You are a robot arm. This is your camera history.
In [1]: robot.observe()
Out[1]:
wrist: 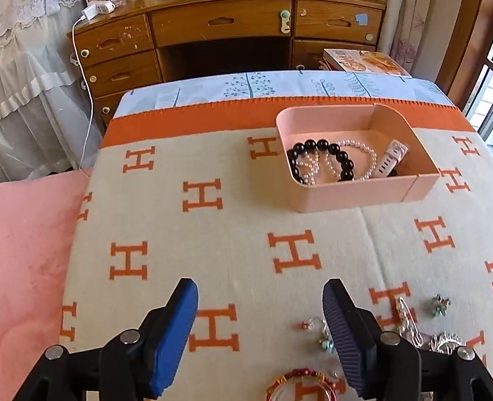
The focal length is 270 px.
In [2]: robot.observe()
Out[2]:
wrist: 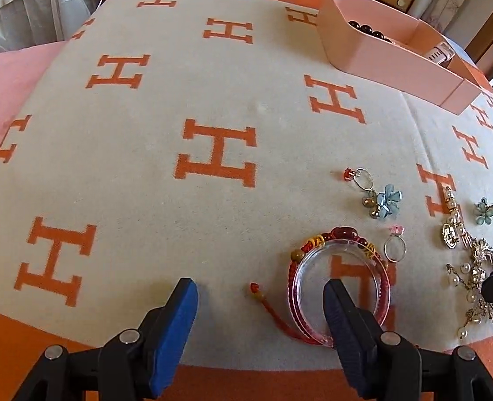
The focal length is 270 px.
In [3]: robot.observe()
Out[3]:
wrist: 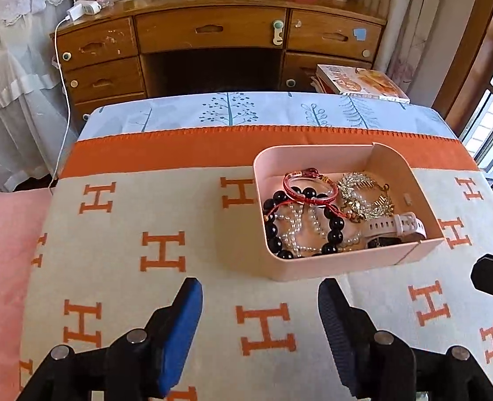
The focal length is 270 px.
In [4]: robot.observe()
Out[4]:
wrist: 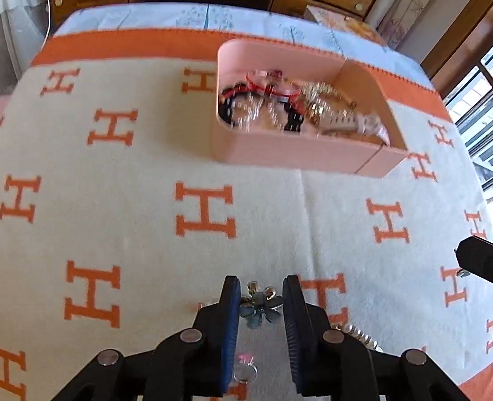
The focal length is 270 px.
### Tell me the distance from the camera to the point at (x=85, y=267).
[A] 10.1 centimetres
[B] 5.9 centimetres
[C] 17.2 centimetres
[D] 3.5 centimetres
C

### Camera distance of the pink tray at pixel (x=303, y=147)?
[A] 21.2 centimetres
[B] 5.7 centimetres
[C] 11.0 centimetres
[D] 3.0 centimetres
A

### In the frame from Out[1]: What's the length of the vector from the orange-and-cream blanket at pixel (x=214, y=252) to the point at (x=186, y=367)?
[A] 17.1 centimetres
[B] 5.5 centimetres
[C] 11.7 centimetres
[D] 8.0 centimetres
C

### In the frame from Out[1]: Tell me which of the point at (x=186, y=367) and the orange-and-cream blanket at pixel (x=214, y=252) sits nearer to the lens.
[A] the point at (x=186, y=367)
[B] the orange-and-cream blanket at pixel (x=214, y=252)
A

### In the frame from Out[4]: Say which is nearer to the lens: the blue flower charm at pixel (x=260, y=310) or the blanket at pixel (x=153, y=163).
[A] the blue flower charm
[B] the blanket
A

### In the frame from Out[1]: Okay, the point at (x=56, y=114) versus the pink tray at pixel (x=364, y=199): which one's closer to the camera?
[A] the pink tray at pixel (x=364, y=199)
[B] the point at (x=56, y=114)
A

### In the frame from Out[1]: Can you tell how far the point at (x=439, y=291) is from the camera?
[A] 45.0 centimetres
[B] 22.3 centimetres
B

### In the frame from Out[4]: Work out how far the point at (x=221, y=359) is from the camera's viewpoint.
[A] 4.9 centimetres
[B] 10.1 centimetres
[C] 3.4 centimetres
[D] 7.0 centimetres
D

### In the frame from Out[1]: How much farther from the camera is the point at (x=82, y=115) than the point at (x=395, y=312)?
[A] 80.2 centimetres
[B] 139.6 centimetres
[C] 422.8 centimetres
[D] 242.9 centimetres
A

